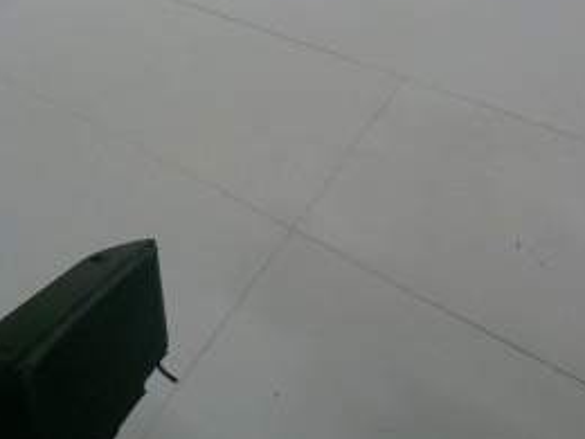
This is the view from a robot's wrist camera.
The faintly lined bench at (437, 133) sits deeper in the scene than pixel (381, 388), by 4.6 centimetres.
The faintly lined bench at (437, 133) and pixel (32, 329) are 18.3 centimetres apart.
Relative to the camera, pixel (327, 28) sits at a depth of 26.1 centimetres.
